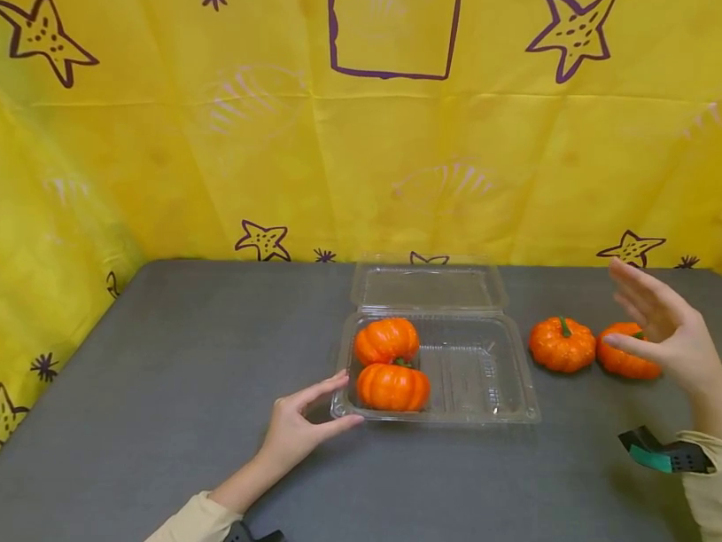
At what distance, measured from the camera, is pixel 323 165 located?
0.61 metres

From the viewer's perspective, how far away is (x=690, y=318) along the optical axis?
33.1 cm

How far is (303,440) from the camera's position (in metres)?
0.42

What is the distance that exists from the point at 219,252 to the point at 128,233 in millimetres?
146

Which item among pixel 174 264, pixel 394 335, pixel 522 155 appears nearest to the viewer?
pixel 394 335

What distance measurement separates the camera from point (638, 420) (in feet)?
1.52

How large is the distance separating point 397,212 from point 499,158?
17.6cm

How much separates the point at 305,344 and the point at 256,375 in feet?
0.26

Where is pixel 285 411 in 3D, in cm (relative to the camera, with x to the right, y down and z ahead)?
(-7.9, 16.4, 43.1)

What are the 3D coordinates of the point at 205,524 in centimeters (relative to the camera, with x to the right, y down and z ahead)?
(-13.6, 24.9, 36.4)

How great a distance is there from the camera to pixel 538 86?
1.691ft

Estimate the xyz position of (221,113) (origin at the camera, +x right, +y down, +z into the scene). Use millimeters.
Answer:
(-184, -233, 573)

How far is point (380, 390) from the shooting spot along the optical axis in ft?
1.47

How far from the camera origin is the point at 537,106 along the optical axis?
53.1 centimetres

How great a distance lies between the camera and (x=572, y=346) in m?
0.50

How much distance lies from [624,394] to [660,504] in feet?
0.46

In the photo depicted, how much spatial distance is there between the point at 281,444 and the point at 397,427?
14.2cm

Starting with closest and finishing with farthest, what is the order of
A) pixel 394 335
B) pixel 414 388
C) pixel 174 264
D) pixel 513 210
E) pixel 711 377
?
pixel 711 377 < pixel 414 388 < pixel 394 335 < pixel 513 210 < pixel 174 264

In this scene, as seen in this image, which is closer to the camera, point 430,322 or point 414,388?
point 414,388

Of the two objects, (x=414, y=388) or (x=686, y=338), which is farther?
(x=414, y=388)

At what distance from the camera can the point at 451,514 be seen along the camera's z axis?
406mm

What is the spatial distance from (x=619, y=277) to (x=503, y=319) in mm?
187

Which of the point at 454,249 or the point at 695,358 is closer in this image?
the point at 695,358
